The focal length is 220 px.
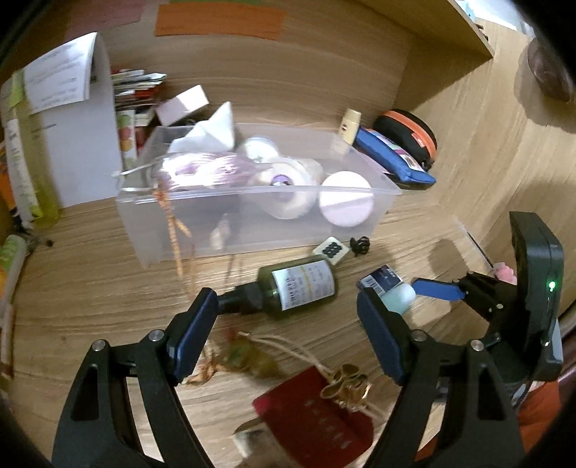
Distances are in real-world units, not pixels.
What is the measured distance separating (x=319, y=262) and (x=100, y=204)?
281mm

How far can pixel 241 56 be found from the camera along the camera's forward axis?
0.274 m

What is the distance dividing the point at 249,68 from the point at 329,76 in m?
0.160

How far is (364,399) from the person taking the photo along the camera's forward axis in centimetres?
10.3

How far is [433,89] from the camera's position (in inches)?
12.69

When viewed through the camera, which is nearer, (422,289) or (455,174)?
(422,289)

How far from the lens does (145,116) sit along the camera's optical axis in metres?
0.203

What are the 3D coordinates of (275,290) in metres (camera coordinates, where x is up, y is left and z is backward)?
(-0.037, 0.008, -0.141)

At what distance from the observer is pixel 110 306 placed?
0.134 m

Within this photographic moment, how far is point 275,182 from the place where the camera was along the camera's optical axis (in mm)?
226

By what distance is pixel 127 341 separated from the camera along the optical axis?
0.391 feet

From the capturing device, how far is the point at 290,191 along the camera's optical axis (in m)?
0.163

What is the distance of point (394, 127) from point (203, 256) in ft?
1.392

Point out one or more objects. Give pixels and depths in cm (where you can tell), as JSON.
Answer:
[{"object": "small white tile", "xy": [332, 249], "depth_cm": 21.1}, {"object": "pale green tube", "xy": [398, 297], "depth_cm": 18.1}, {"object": "black clip", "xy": [361, 246], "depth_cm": 22.7}, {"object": "red pouch", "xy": [313, 418], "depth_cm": 9.9}, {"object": "blue box", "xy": [380, 280], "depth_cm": 20.2}, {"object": "clear plastic bin", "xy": [252, 212]}]

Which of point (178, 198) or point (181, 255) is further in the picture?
point (181, 255)

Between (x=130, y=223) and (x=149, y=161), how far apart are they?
8.2cm

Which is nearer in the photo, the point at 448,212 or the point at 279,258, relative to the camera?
the point at 279,258

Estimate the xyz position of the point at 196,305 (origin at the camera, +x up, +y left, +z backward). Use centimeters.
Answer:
(-3.3, 4.1, -9.1)
